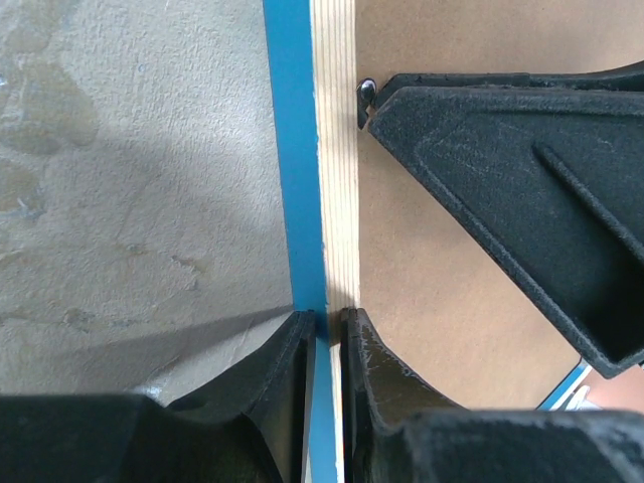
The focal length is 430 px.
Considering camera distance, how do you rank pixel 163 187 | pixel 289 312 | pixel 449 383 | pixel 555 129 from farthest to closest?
1. pixel 449 383
2. pixel 289 312
3. pixel 163 187
4. pixel 555 129

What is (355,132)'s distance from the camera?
0.13 m

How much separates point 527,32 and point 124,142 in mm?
161

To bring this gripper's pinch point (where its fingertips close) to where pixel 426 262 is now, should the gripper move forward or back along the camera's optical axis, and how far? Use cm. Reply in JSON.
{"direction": "forward", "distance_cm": 4.2}

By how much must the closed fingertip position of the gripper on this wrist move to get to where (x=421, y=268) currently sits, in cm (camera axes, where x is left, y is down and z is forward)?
(-4.2, -1.5, 4.1)

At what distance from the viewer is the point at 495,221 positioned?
0.10 metres

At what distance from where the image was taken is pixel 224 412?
6.6 cm

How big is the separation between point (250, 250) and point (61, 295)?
5.1 cm

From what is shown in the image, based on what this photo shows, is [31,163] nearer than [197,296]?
Yes

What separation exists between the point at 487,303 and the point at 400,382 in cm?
17.8

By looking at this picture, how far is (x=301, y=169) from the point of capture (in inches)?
5.18

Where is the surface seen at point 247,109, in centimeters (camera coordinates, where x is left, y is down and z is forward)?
(2.0, -3.6, 12.1)

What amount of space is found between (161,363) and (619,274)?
12.7 centimetres

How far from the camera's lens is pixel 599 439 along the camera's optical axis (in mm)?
30

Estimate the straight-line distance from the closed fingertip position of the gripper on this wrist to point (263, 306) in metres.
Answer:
0.02

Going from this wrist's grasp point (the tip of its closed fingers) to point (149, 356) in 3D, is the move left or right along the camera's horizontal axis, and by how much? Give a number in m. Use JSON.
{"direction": "left", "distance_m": 0.053}

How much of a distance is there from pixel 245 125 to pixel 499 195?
71mm

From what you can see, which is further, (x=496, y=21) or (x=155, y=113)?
(x=496, y=21)

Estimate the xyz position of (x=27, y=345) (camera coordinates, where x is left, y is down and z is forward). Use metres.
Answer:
(0.070, 0.025, 0.107)

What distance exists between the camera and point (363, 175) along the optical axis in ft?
0.49

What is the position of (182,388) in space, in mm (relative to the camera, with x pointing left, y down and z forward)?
(44, 47, 140)

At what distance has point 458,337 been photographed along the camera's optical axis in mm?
234

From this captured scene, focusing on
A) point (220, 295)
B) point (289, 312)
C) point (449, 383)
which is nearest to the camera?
point (220, 295)

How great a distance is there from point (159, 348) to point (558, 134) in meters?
0.12

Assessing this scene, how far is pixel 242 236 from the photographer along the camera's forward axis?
0.441 ft

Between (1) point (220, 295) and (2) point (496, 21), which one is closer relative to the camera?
(1) point (220, 295)

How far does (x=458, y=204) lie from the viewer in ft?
0.33
